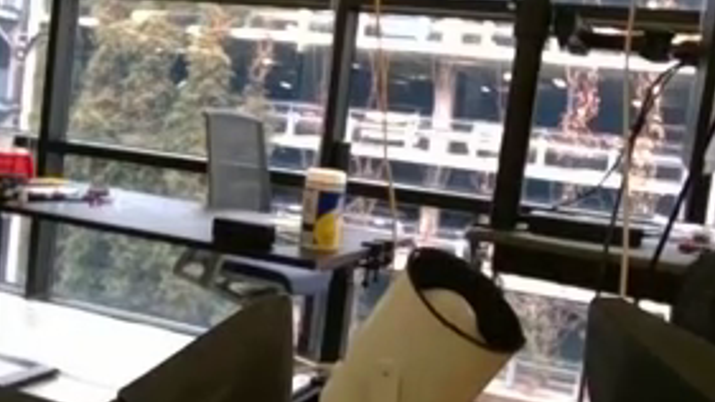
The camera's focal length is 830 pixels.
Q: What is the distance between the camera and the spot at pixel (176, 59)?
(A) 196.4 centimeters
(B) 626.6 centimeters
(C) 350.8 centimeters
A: C
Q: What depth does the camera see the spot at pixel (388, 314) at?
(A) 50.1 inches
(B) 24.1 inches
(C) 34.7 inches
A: B
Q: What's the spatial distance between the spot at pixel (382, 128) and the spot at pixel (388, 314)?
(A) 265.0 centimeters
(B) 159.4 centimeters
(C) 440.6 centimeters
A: A
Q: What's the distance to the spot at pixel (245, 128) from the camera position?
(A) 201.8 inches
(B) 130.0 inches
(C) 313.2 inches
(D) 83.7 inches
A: B
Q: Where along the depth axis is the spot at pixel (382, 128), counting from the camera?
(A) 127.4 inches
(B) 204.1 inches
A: A
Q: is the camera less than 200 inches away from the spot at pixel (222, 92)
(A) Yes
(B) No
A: A
